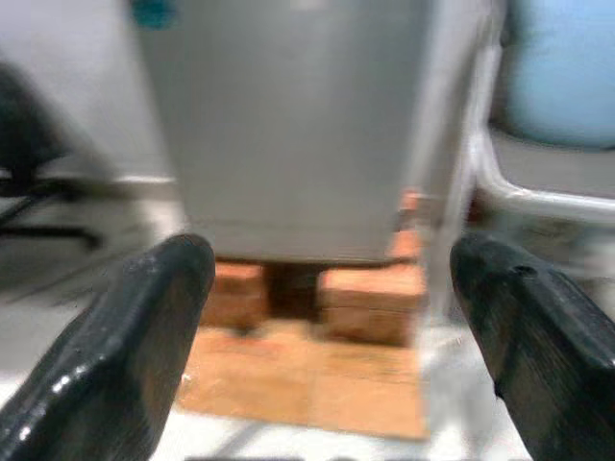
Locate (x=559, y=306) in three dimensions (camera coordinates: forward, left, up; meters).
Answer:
(0.066, -0.042, -0.013)

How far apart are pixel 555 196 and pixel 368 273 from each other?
0.386 m

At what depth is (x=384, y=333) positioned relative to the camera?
899 millimetres

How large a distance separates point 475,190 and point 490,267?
2.687 ft

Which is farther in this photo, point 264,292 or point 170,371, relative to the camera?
point 264,292

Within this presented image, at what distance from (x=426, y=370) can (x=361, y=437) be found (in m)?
0.212

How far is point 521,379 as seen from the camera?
7.2cm

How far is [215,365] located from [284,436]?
221mm

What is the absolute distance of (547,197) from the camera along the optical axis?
712 millimetres

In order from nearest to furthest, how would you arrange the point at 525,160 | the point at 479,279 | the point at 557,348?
the point at 557,348, the point at 479,279, the point at 525,160

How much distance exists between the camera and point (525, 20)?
2.612 feet

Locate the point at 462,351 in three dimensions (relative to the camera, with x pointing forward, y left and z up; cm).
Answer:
(91.8, -35.8, -28.7)

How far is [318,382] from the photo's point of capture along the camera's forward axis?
2.824 feet

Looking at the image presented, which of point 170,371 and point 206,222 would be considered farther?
point 206,222

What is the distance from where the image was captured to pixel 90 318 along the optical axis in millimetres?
62

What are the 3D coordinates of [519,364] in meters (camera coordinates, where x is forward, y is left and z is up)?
(0.073, -0.039, -0.025)

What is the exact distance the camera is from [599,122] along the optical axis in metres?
0.821

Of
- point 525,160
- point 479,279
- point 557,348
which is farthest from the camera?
point 525,160

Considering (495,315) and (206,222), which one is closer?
(495,315)

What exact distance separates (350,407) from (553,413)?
0.833 meters

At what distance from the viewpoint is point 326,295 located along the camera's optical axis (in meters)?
0.845

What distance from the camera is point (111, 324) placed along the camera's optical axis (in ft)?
0.198

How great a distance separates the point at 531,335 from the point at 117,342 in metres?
0.069
